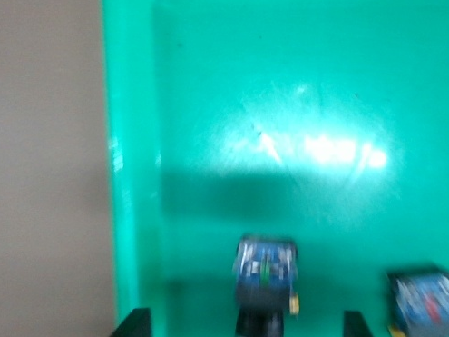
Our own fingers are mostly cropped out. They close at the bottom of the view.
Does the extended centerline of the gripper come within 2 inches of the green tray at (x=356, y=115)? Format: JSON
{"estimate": false}

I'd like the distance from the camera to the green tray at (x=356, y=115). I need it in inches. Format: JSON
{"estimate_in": 8.9}

